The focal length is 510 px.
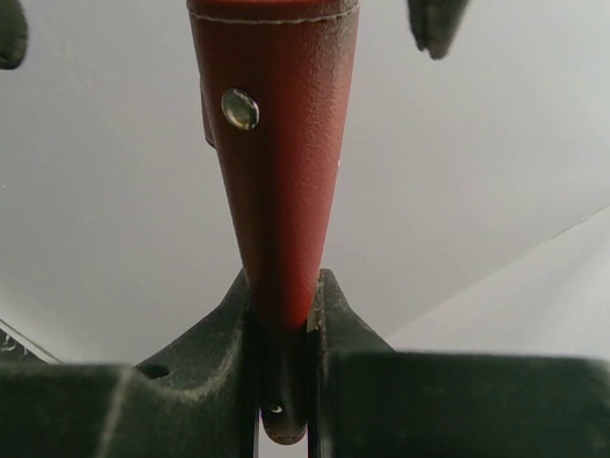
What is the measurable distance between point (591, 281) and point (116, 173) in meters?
0.688

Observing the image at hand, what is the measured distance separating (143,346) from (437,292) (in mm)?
481

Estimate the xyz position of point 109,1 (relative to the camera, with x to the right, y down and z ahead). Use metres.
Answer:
(-0.208, -0.243, 0.533)

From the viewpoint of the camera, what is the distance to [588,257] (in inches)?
30.73

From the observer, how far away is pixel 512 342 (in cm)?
73.3

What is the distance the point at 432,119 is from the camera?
2.263 feet

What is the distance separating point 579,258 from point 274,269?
82.4 cm

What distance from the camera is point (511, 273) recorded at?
836mm

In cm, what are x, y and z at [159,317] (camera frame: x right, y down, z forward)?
(-21.3, 13.0, 74.9)

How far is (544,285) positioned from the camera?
784mm

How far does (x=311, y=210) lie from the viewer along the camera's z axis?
8.8 centimetres

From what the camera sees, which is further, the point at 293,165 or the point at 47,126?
the point at 47,126

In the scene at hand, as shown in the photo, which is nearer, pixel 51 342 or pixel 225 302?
pixel 225 302

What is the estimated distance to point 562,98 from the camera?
2.364ft

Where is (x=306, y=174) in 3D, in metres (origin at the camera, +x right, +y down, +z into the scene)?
(0.000, -0.009, 0.083)

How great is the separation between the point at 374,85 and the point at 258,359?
0.613 m

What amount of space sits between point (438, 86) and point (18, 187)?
54.6cm

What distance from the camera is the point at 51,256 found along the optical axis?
66.1 centimetres

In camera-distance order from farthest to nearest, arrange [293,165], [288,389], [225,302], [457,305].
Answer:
[457,305] → [225,302] → [293,165] → [288,389]

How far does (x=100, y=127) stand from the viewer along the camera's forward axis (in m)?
0.596

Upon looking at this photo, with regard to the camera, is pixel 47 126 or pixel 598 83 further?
pixel 598 83

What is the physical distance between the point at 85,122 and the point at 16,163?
95 mm

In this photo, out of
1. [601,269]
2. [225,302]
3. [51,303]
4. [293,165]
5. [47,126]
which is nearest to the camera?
[293,165]
